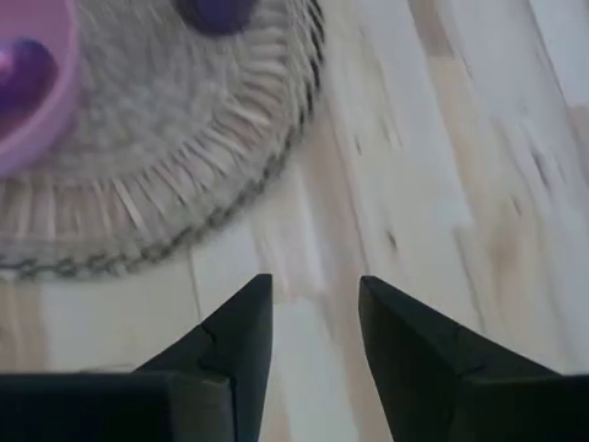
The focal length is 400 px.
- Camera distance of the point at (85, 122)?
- I'd estimate 26.6 centimetres.
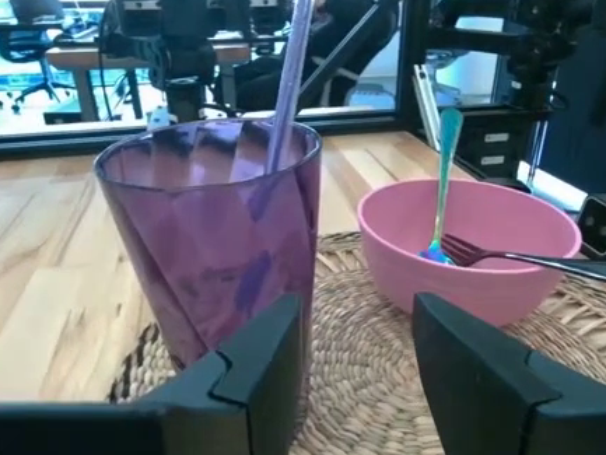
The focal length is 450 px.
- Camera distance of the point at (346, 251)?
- I'd estimate 42.9 centimetres.
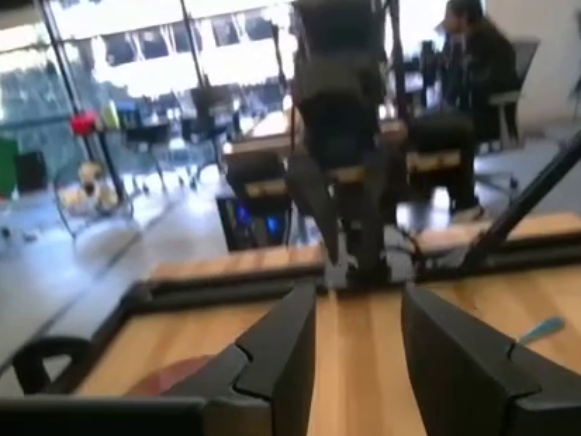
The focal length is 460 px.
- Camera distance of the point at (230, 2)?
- I'd estimate 429.6 centimetres.
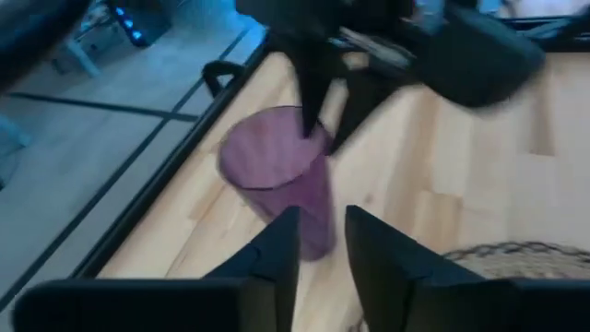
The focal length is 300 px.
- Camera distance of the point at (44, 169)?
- I'd estimate 223.1 centimetres.
